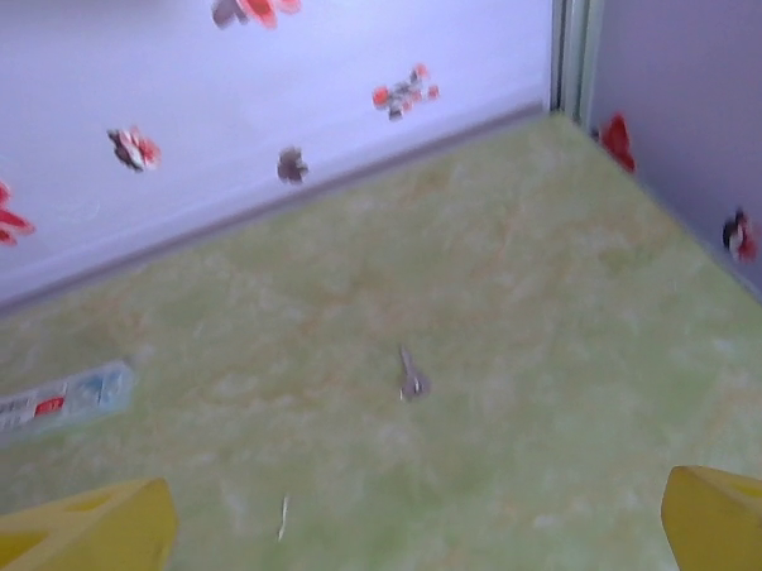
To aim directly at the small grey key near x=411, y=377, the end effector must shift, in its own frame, down.
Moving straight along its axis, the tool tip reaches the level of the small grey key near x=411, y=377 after 24.2 centimeters.
